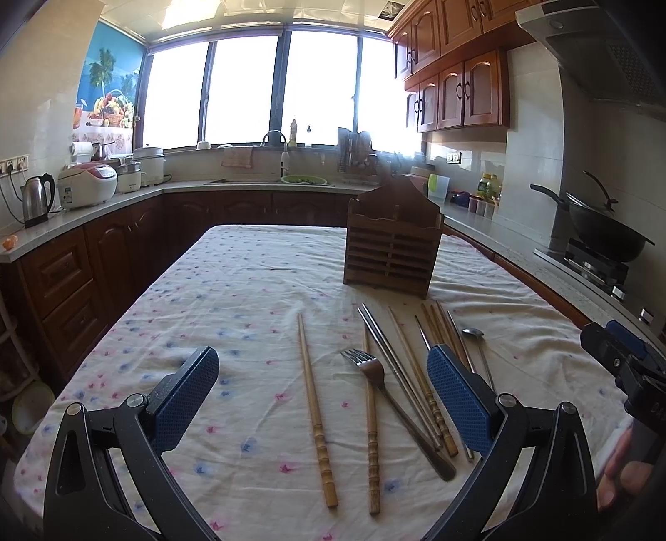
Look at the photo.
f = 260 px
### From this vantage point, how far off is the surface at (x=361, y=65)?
Around 64.8 in.

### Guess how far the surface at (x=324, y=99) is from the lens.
Around 69.7 in.

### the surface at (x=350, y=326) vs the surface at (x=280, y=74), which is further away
The surface at (x=280, y=74).

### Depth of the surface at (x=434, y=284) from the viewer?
Around 17.0 in.

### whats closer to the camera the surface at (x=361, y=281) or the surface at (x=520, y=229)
The surface at (x=361, y=281).

